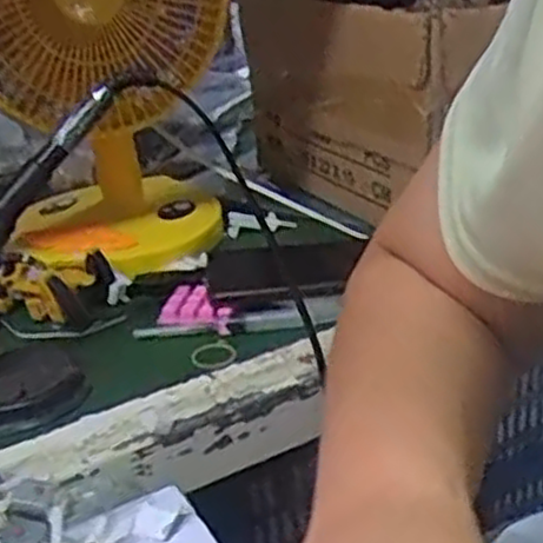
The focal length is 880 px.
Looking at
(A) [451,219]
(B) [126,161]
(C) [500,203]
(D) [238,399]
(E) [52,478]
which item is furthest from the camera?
(B) [126,161]

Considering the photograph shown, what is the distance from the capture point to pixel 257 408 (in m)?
0.52

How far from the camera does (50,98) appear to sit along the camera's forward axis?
667 mm

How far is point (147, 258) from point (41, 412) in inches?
8.26

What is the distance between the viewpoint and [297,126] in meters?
0.85

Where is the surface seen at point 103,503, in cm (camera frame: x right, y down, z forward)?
(-8.8, 12.1, 45.7)

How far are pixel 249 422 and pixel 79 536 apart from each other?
12.3cm

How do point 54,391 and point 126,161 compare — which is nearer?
point 54,391

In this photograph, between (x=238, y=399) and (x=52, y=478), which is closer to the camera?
(x=52, y=478)

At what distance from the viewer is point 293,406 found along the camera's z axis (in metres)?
0.53

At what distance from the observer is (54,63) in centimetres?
64.1

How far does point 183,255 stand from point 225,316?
0.12m

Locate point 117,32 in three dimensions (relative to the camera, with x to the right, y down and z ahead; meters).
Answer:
(-0.108, -0.167, 0.627)

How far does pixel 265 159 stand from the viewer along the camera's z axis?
0.91 metres

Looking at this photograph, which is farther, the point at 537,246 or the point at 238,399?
the point at 238,399

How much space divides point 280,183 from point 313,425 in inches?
14.65

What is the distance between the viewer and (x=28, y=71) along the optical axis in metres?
0.62

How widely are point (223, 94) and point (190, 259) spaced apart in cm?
31.8

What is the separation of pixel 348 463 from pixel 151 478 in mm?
237

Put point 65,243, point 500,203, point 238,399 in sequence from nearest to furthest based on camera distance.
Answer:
1. point 500,203
2. point 238,399
3. point 65,243

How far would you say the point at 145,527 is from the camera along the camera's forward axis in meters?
0.44

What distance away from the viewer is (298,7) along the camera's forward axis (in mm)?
918

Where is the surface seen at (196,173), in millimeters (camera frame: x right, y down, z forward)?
(-76, -98, 895)
